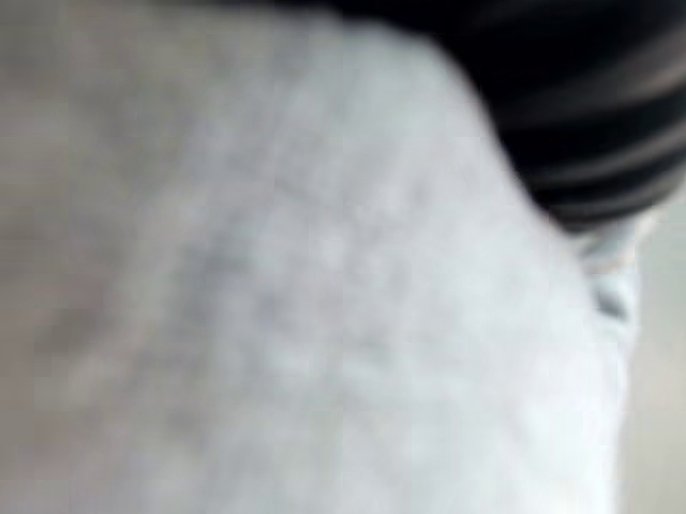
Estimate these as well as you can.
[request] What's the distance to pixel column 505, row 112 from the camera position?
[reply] 7.2 cm
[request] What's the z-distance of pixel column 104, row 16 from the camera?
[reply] 7.0 cm
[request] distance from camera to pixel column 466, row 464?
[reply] 6.2 cm
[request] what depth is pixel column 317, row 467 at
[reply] 5.3 cm
